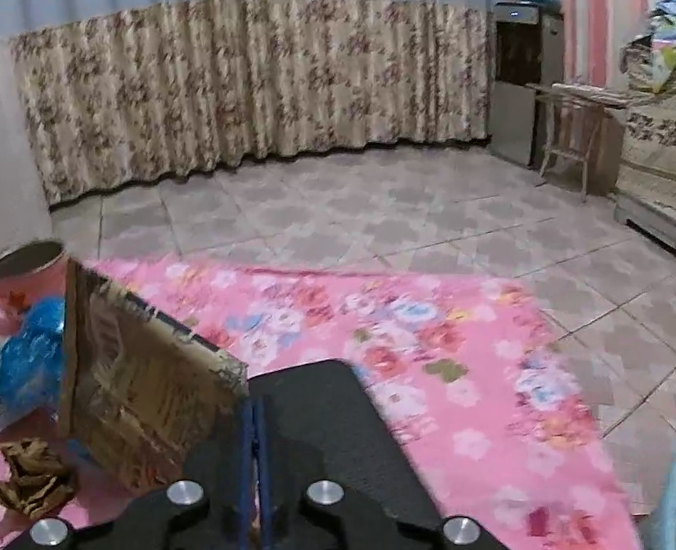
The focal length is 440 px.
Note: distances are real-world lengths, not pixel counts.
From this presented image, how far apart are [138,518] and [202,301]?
330 millimetres

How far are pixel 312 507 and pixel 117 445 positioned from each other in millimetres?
123

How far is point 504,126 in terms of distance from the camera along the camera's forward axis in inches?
103.29

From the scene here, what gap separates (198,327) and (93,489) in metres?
0.17

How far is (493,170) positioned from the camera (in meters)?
2.44

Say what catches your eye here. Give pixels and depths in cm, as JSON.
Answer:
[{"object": "crumpled brown scrap", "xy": [33, 474], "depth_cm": 18.0}]

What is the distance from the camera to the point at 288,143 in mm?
2431

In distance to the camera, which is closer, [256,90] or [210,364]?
[210,364]

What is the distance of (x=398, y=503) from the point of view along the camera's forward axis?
20.3 cm

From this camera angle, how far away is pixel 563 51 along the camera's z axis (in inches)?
88.49

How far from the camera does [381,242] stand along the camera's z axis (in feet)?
5.17

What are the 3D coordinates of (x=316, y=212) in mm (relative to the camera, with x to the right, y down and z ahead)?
(-88, -262, 1830)

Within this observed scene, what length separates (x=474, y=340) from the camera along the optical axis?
1.123 feet

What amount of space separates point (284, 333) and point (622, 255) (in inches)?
69.20

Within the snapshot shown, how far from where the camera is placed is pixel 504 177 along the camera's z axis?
2.35 m

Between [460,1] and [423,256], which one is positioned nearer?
[423,256]

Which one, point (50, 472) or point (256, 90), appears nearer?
point (50, 472)

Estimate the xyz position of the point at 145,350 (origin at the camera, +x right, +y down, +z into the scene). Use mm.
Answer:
(-65, 26, 139)
